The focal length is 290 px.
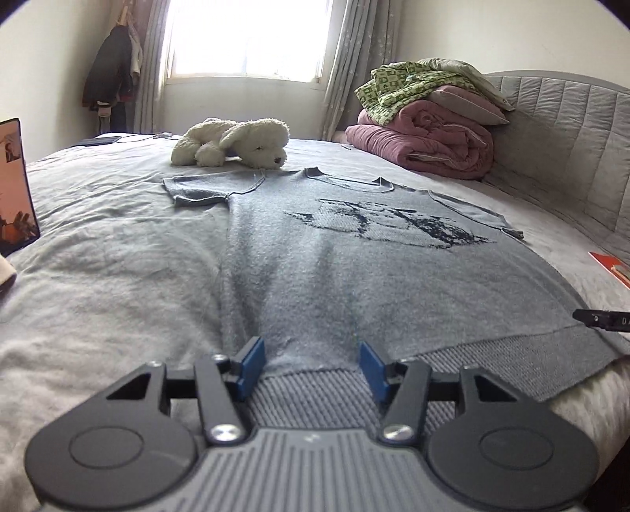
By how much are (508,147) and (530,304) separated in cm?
116.2

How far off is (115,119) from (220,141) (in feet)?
7.216

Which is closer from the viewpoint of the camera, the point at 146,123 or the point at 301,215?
the point at 301,215

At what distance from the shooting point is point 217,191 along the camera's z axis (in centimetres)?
37.3

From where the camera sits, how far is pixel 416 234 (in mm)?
345

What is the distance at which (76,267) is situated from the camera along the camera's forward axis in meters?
0.187

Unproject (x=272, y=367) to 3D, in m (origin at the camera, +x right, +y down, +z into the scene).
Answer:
(-0.018, 0.043, 0.137)

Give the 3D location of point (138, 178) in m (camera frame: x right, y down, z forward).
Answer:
(-0.310, -0.178, 0.445)

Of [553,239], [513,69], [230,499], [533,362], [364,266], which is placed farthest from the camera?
[513,69]

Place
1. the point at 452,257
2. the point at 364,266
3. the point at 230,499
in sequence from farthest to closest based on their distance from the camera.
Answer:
the point at 452,257
the point at 364,266
the point at 230,499

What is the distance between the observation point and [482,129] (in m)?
1.022

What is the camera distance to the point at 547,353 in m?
0.166

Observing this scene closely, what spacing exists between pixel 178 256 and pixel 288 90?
2.563 metres

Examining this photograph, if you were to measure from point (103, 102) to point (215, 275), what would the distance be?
2469 mm

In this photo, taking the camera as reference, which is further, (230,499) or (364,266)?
(364,266)

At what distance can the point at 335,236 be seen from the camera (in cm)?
29.5

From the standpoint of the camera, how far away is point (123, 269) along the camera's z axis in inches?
7.68

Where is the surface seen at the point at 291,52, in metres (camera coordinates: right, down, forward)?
(-0.179, -2.078, 2.133)

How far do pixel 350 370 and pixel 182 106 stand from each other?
2.720 metres

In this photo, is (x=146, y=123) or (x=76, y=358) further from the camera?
(x=146, y=123)

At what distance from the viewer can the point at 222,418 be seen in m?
0.064

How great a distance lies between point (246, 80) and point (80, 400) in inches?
106.41

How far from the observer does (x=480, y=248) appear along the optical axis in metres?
0.334
